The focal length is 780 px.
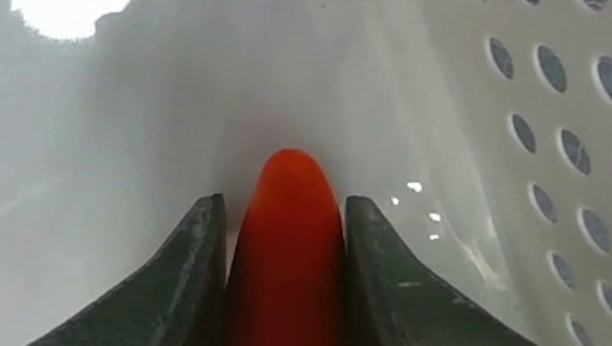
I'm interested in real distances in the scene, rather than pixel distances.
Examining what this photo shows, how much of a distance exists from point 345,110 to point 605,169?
5.2 cm

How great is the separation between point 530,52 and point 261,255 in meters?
0.055

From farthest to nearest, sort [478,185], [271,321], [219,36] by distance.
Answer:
1. [478,185]
2. [219,36]
3. [271,321]

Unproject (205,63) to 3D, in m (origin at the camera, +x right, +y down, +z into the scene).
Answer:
(-0.019, -0.021, 0.144)

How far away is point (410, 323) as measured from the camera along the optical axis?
0.287ft

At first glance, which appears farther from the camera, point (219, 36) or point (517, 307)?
point (517, 307)

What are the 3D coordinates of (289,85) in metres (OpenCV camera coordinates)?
(-0.003, -0.017, 0.149)

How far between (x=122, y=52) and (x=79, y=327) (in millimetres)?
66

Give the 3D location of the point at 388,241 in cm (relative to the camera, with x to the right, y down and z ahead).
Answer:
(1.2, 1.0, 11.8)

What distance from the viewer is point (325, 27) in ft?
0.484

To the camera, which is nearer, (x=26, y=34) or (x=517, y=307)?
(x=26, y=34)

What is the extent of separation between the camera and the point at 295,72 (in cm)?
14.9

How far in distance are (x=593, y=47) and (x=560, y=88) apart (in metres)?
0.015

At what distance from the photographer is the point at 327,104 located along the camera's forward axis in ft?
0.499

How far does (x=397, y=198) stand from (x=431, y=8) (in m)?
0.039

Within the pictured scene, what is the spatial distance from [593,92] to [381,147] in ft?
0.170

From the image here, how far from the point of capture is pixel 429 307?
0.303 feet

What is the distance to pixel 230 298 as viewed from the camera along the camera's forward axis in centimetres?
12.6

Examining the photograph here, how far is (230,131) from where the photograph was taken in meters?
0.149

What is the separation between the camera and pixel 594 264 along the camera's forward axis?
137mm

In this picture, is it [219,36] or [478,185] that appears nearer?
[219,36]

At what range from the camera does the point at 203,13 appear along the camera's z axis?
0.142m

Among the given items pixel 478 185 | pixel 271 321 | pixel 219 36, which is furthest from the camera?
pixel 478 185
